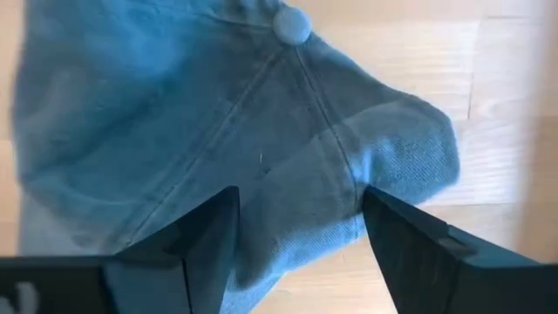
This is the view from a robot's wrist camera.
depth of the spot at x=258, y=254: 111 mm.
farther target (the spot at x=320, y=26, the spot at x=214, y=226): The spot at x=320, y=26.
the spot at x=412, y=228 camera range: 74 mm.
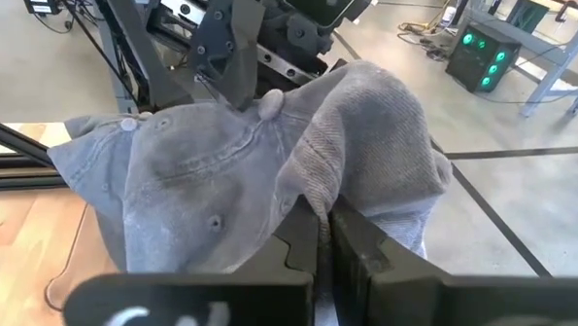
depth of the spot at x=6, y=322: 368 mm.
farther target (the spot at x=500, y=61, the spot at x=308, y=221): The spot at x=500, y=61.
the spot at x=292, y=218 camera range: 87 mm.
